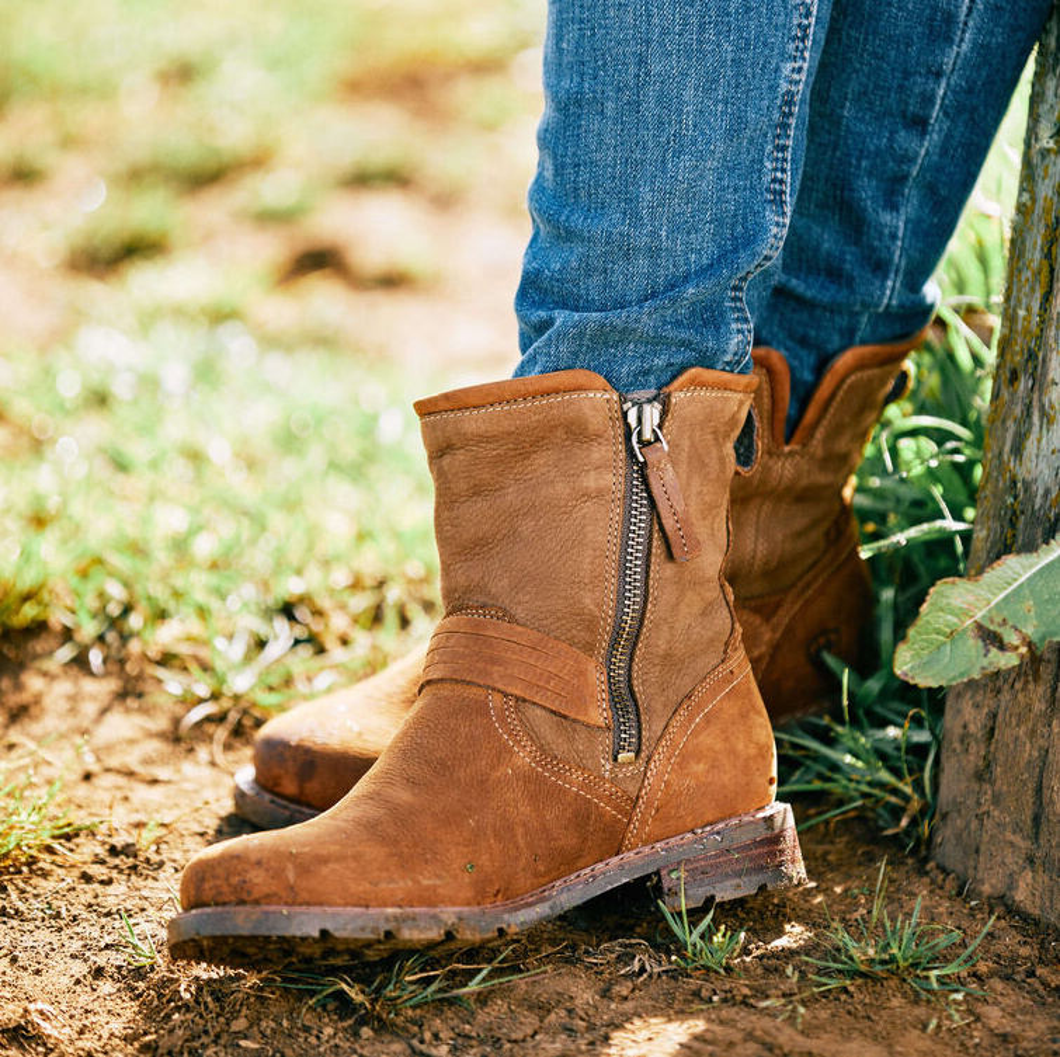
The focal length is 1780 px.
Prompt: Can you tell me whether the boot zipper at (633, 574) or the brown leather boot at (764, 577) is closer to the camera? Tell me briefly.
Response: The boot zipper, I think.

Prompt: length the rubber lug sole at (421, 927) please
Use centimetres. Answer in a sentence.
Response: I'd put the rubber lug sole at (421, 927) at 23.9 cm.

Prompt: how long the boot zipper at (633, 574) in real life
Use centimetres. Tell me briefly.
Response: 14.8 cm or so.

